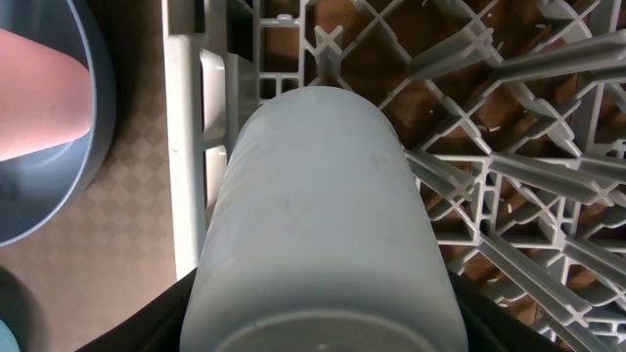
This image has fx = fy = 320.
right of the claw: the pale-pink cup at (44, 77)?
A. No
B. Yes
A
How far must the fingertips go to be at the light-blue bowl at (46, 176)?
A. 19.8 inches
B. 4.2 inches
C. 9.1 inches
C
How big a vertical shift, in the end effector's frame, aims the gripper at the pale-pink cup at (44, 77)?
A. down: 2.0 inches
B. up: 2.0 inches
B
What's the remaining forward stroke to the pale-pink cup at (44, 77)?
A. 1.9 inches
B. 3.6 inches
C. 1.1 inches
B
